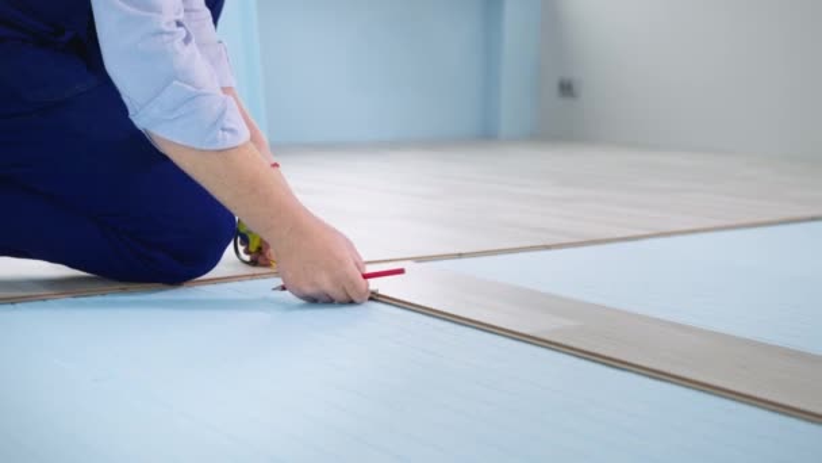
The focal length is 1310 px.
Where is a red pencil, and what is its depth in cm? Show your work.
Location: (364, 276)
Opposite edges: (275, 289), (404, 270)
Size in pixels = sqrt((404 - 275)^2 + (289 - 270)^2) = 130 px
Real size ≈ 16.0 cm
Distance from the camera = focal length * real size / size in pixels = 1310 * 16.0 / 130 = 161.2 cm
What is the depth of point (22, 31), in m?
1.475
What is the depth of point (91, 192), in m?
1.546
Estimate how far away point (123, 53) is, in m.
1.357
